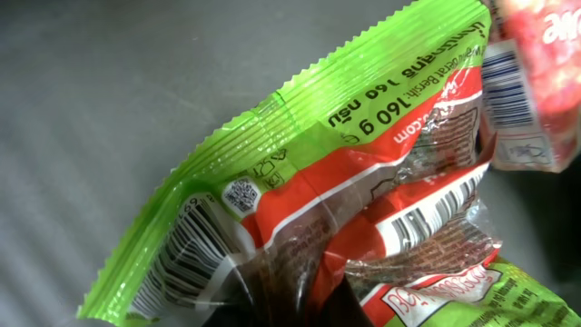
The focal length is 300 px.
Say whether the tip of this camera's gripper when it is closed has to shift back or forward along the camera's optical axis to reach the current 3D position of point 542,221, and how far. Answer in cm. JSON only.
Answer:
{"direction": "forward", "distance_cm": 3.2}

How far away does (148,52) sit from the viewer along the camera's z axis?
9.1 centimetres

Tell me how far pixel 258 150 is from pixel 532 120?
9.0 centimetres

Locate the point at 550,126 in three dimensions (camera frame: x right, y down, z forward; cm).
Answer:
(8.4, -1.2, 9.4)

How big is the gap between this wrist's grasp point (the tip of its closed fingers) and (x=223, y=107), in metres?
0.057

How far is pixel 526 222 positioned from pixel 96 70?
17.3 centimetres

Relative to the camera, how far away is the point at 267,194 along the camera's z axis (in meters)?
0.086

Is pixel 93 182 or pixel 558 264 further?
pixel 558 264

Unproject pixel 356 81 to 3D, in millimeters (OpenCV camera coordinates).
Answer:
(21, -27, 94)

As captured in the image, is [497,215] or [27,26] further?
[497,215]

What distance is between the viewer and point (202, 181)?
9.1 centimetres

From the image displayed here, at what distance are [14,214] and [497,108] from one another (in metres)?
0.159

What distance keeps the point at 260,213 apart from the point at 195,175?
0.025 m

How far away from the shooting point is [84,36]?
8.7 centimetres

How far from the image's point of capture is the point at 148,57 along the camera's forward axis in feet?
0.300

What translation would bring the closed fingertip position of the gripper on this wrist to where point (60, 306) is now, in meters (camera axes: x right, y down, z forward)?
(-0.075, 0.013, 0.000)

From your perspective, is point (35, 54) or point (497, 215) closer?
point (35, 54)

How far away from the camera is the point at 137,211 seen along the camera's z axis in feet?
0.314

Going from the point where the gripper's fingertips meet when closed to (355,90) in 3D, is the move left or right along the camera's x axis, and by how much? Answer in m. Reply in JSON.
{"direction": "right", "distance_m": 0.021}

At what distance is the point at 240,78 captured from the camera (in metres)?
0.098

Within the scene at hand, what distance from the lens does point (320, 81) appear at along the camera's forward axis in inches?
3.72

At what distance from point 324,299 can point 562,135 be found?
95 mm

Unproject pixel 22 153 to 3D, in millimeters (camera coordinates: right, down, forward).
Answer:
(-81, -3, 88)

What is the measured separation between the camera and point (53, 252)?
9.3 centimetres
